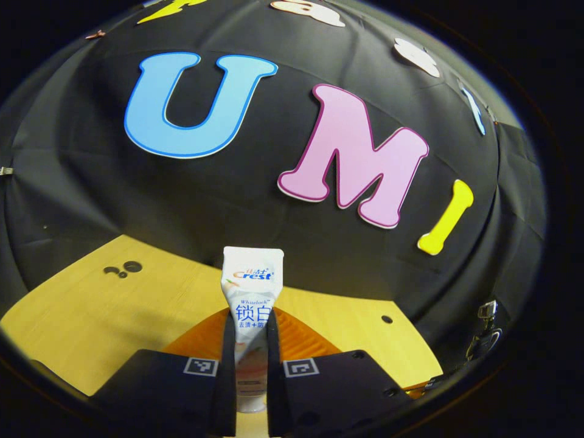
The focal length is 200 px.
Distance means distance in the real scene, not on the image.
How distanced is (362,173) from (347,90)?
21.8 cm

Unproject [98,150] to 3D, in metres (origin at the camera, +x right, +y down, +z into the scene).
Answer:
(-0.505, -0.228, 0.298)

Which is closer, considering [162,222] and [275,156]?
[275,156]

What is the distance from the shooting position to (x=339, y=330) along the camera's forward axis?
17.83 inches

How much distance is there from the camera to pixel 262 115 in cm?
34.2

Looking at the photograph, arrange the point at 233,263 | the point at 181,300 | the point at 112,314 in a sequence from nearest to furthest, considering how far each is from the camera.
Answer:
the point at 233,263 → the point at 112,314 → the point at 181,300

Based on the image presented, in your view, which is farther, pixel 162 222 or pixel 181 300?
pixel 162 222

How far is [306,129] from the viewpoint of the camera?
0.365m

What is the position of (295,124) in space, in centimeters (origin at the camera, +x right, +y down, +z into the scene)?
(1.7, -21.9, 35.8)

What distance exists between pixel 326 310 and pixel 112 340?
55.8 centimetres

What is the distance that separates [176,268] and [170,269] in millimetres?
17

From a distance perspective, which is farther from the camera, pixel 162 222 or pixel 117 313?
pixel 162 222

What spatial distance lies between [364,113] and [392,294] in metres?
0.680

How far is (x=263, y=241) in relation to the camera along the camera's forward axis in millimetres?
489

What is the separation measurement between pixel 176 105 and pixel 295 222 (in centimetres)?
41.4

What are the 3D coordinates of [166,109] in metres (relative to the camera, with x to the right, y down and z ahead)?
(-0.254, -0.278, 0.295)

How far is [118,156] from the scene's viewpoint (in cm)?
32.6

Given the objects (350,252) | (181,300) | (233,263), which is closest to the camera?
(233,263)

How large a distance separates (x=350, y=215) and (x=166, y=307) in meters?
0.487

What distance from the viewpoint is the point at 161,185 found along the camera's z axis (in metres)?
0.388

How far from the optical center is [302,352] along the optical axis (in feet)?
0.265

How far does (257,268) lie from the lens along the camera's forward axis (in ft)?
0.463

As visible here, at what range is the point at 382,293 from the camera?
24.47 inches
